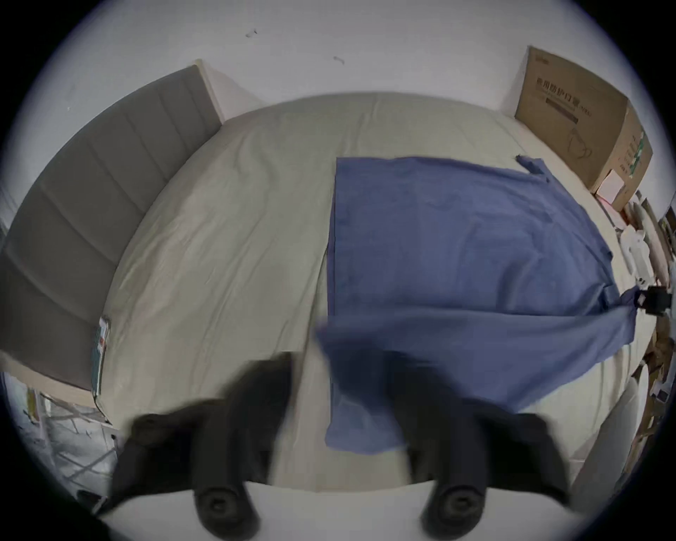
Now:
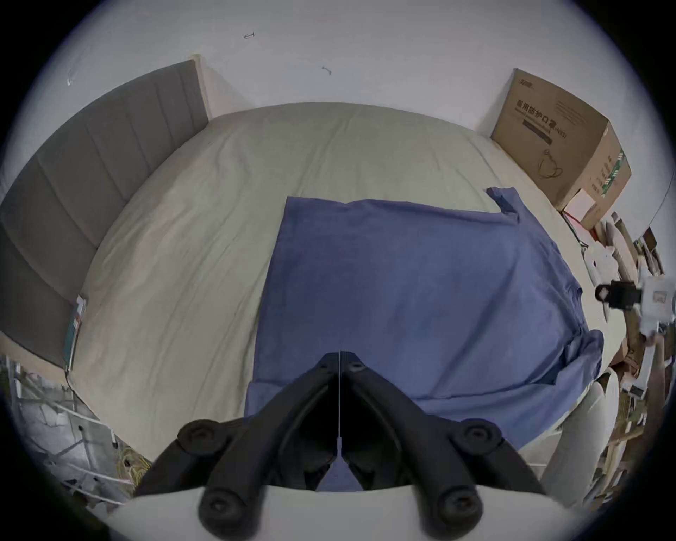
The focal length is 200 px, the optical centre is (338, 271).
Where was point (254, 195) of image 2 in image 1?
[285, 194]
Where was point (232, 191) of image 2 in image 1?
[259, 192]
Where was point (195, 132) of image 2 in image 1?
[209, 136]
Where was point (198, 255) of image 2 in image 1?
[228, 267]
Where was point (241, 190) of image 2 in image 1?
[269, 190]
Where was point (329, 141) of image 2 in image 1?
[357, 130]
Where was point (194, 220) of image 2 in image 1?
[219, 227]
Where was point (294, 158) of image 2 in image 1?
[323, 150]
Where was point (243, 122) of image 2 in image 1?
[258, 120]
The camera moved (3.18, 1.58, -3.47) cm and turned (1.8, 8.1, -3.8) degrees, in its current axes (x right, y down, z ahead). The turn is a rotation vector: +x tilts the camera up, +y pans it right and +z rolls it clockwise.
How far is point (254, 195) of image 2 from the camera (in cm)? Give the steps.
Same point in image 1: (285, 194)
Lens distortion: too large to triangulate
Estimated depth ~ 31.7 cm
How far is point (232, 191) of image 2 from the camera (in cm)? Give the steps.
Same point in image 1: (259, 192)
Lens distortion: too large to triangulate
Estimated depth ~ 32.5 cm
